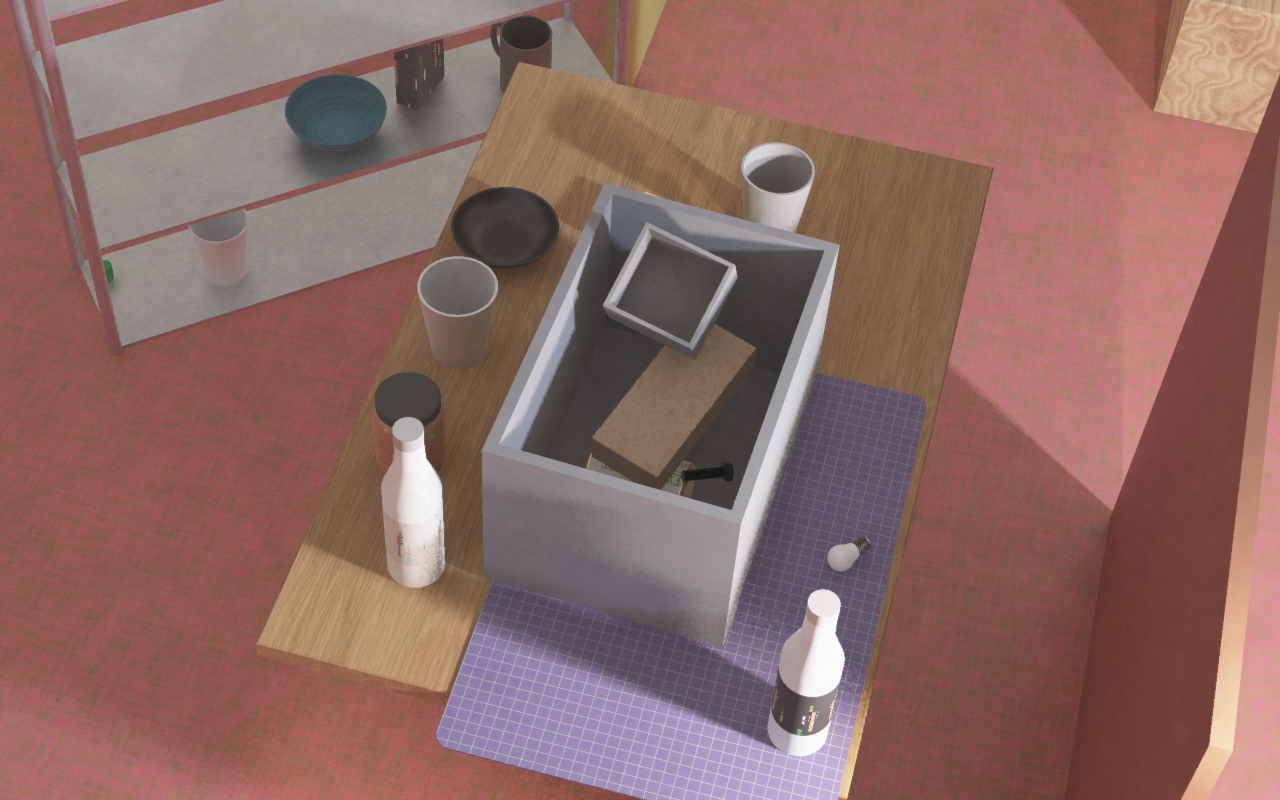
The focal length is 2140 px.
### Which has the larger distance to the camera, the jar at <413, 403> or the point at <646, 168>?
The point at <646, 168>

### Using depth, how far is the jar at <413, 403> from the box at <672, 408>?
27 centimetres

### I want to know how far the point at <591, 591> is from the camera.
218 centimetres

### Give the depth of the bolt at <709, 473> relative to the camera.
222 centimetres

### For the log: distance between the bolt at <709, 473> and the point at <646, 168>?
53 centimetres

